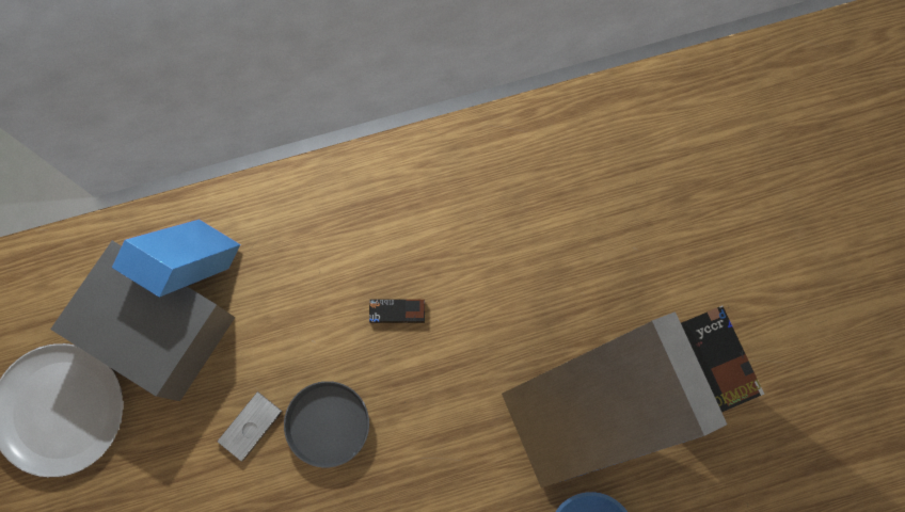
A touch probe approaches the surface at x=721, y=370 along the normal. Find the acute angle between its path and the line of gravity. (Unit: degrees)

0 degrees.

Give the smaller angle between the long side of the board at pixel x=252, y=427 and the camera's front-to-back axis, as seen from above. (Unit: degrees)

36 degrees.

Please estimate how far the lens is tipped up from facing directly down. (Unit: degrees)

11 degrees.

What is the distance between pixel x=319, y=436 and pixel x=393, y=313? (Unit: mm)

157 millimeters.

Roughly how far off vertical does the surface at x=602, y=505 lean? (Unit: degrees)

41 degrees.

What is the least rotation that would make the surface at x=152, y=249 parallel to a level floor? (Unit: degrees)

65 degrees.

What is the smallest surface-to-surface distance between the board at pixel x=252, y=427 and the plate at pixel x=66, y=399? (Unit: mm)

106 millimeters.

